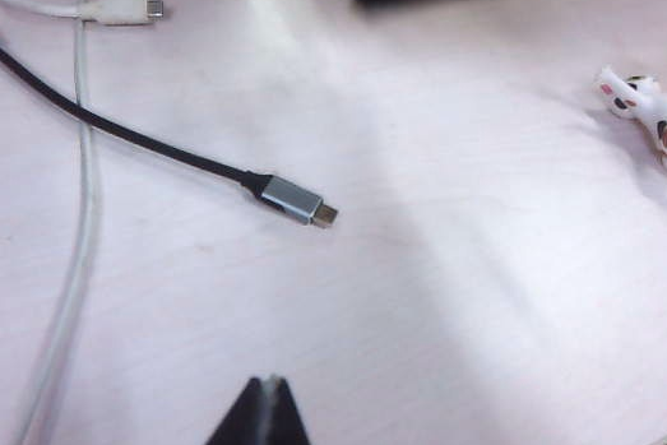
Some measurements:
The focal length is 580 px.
The figurine located at (661, 125) lies to the gripper's right.
The gap from the gripper tips to the metal plug located at (292, 200) is around 113 millimeters.
